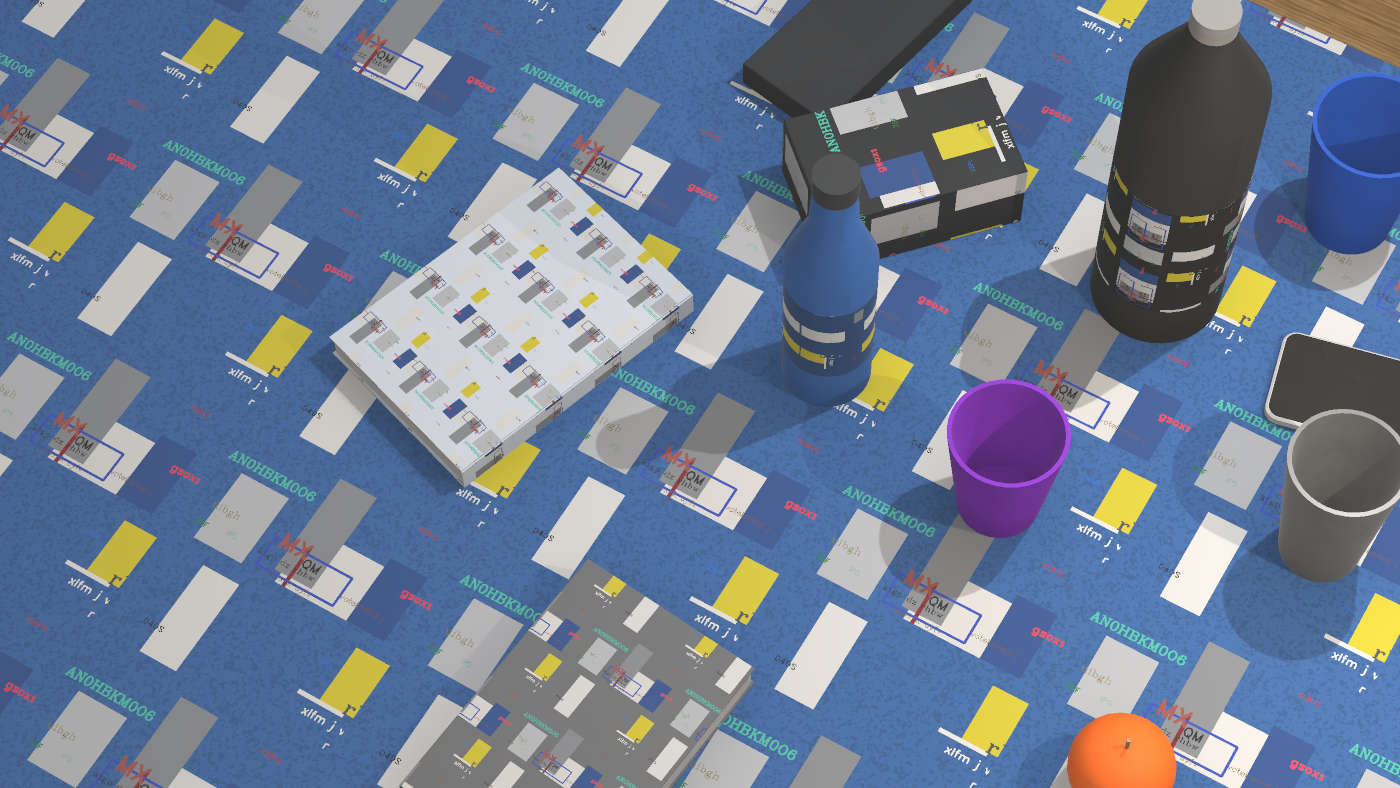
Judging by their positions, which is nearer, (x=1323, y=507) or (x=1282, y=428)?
(x=1323, y=507)

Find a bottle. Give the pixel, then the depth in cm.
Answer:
[830,291], 196.9 cm

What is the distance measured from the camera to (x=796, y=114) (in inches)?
86.53

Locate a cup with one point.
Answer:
(1005,451)

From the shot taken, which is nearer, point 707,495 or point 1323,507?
point 1323,507

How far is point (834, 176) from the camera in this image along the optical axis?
1905mm

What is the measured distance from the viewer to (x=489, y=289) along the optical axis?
211.4 centimetres

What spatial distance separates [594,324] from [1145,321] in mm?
364

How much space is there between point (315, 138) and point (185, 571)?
0.342m

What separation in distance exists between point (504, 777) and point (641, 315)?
0.340 m

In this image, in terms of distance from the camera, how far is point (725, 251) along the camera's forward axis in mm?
2153

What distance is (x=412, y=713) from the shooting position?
78.13 inches

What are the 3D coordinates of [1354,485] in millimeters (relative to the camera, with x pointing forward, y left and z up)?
(2011, -415, -58)

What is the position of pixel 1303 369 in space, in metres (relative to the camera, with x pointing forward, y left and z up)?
(2.093, -0.399, 0.016)

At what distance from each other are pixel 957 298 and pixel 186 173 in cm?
53.8

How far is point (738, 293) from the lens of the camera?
84.09 inches

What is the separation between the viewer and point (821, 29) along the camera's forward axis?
2.215 m

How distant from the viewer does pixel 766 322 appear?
6.969ft
